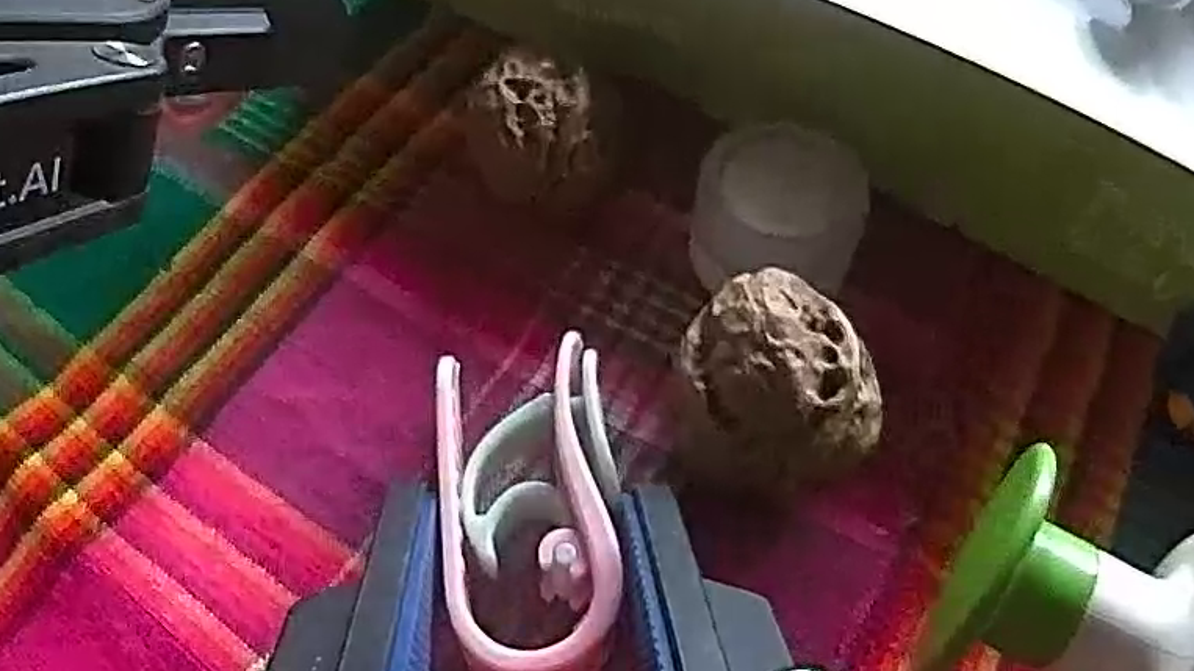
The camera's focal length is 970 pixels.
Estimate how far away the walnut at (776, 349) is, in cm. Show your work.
Actual size ≈ 2.8 cm
Edges: (776, 269), (776, 490)
Apparent size = 490 − 269 = 221 px
Distance = focal length × actual size / apparent size = 970 × 2.8 / 221 = 12.3 cm
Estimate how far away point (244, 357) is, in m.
0.148
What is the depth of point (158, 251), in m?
0.164
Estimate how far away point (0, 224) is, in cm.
8.0
